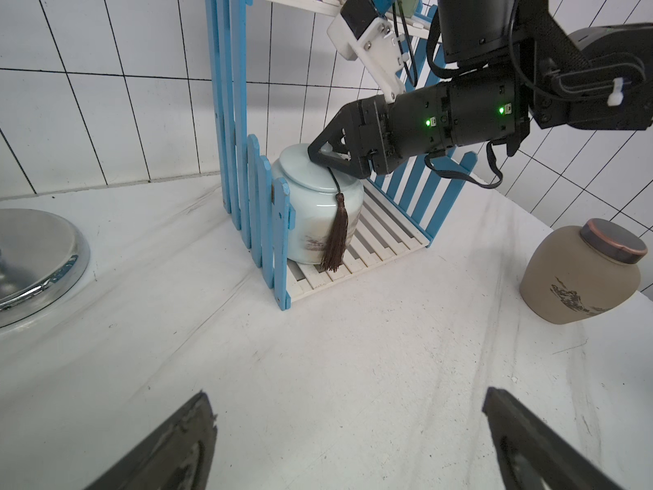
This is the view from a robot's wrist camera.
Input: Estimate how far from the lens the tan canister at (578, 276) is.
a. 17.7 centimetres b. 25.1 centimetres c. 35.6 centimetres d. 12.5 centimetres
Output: c
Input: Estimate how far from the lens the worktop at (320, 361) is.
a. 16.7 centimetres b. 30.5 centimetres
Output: b
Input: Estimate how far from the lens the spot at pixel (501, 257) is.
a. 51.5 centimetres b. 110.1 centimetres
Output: a
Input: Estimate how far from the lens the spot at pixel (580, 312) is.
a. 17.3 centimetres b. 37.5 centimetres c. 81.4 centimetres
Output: b
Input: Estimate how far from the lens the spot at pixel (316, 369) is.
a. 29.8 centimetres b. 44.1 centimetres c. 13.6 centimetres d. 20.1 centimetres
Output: a
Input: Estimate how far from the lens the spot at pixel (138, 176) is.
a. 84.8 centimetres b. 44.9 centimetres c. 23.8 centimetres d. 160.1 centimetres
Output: b
